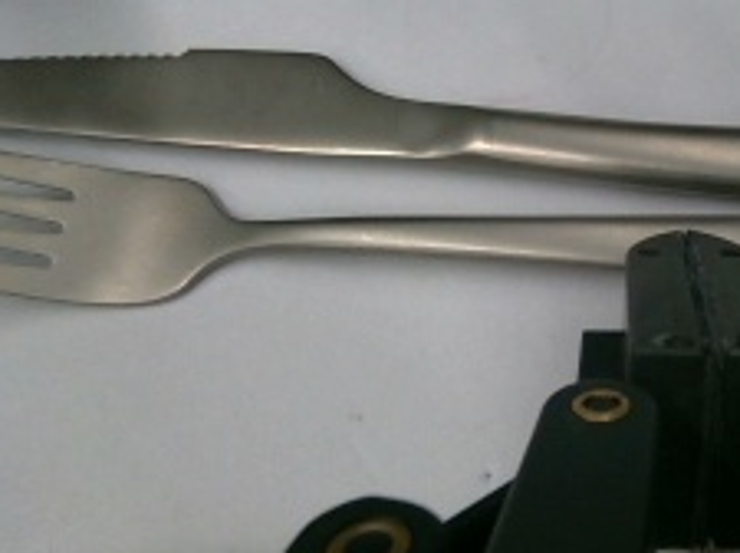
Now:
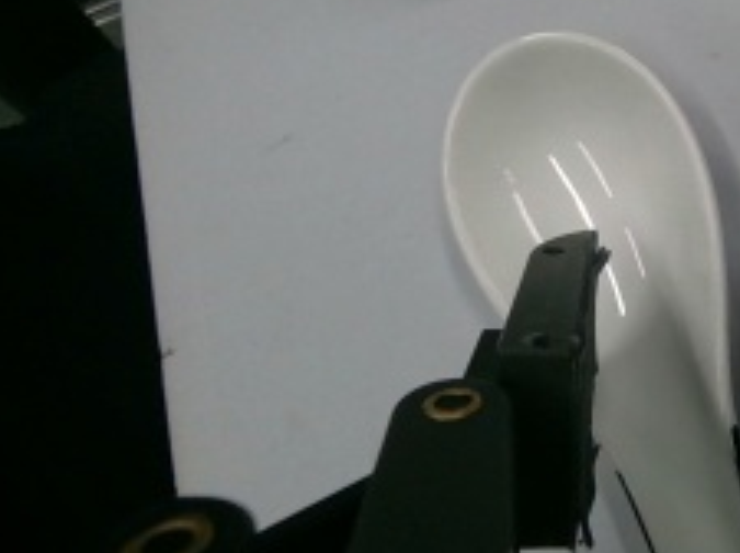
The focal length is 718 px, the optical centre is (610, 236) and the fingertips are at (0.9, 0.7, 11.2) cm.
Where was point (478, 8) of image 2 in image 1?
[53, 342]
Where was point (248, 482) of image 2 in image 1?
out of view
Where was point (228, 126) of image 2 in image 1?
out of view
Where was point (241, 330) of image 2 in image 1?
out of view
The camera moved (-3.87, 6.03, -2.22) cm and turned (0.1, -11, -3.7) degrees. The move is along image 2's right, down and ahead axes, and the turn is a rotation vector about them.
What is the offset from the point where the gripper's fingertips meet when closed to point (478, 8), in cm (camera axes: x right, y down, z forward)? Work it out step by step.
Same point in image 1: (53, 342)
Lens distortion: small
Without the rotation = (53, 342) rotated by (-0.1, 11, 3.7) degrees = (242, 303)
Disparity in y = 303 - 8 = 295 px
Pixels from centre = 303 - 236 = 67 px
Depth = (focal length * move down - pixels from centre * move ahead) / disparity = (718 * 6.03 - 67 * (-2.22)) / 295 = (4329.54 - (-148.74)) / 295 = 4478.28 / 295 = 15.2 cm
Right of the camera = (x - centre x) * depth / focal length = (478 - 610) * 15.2 / 718 = -2.8 cm
Down from the camera = (y - centre y) * depth / focal length = (8 - 236) * 15.2 / 718 = -4.8 cm
Offset = (right, down, depth) - fingertips = (-2.8, -4.8, 15.2) - (0.9, 0.7, 11.2) = (-3.7, -5.5, 4.0) cm
Between the fingers? no
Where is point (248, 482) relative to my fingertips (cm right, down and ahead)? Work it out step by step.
Same point in image 1: out of view, so can't triangulate
Depth ~ 12.1 cm
Right of the camera = (x - centre x) * depth / focal length = (248 - 610) * 12.1 / 718 = -6.1 cm
Down from the camera = (y - centre y) * depth / focal length = (482 - 236) * 12.1 / 718 = 4.1 cm
Offset = (right, down, depth) - fingertips = (-6.1, 4.1, 12.1) - (0.9, 0.7, 11.2) = (-7.0, 3.4, 0.9) cm
Between the fingers? no
